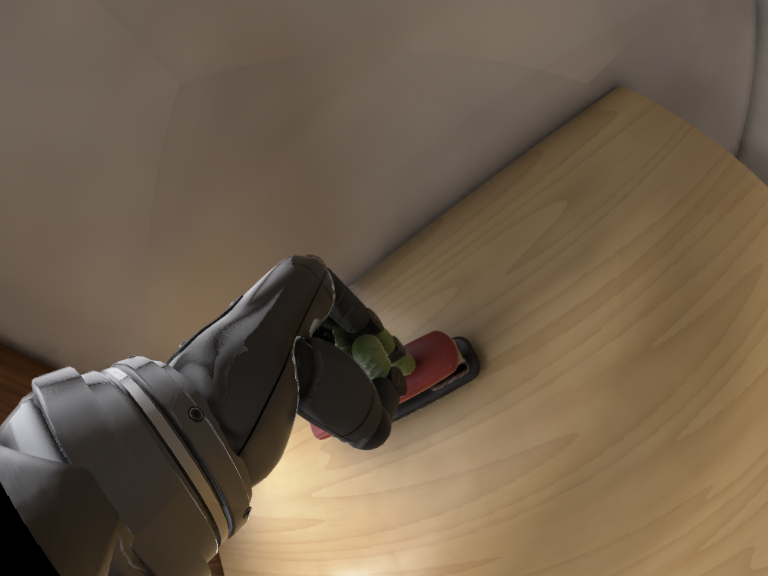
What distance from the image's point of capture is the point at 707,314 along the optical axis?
0.385 ft

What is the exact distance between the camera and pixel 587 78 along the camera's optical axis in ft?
0.669

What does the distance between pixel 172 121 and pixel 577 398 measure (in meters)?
0.333

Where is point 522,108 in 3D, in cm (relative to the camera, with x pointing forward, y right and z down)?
(22.3, 12.7, -16.5)

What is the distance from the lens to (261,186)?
0.713 feet

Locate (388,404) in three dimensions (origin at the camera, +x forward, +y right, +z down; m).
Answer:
(0.130, 0.002, 0.053)

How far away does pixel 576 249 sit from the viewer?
0.650 ft

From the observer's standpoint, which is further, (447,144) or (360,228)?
(360,228)

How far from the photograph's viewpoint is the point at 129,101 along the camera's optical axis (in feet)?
0.412

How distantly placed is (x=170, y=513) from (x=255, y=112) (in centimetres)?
22.0

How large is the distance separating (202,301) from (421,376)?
0.243m

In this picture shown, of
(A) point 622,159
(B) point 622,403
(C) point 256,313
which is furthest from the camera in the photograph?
(A) point 622,159

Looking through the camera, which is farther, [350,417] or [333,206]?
[333,206]

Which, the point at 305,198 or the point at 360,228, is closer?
the point at 305,198

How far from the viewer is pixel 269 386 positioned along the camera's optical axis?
0.075 m

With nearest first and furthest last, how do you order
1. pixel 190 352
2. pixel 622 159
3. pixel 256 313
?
pixel 190 352, pixel 256 313, pixel 622 159

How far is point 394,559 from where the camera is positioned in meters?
0.177

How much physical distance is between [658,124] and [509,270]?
22.3 cm

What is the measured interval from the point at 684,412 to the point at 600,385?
0.218 feet

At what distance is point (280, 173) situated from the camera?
215mm

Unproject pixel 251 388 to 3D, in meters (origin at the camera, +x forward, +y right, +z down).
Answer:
(0.071, -0.035, 0.026)

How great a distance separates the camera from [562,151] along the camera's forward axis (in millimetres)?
233

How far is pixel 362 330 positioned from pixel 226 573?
1.575 feet
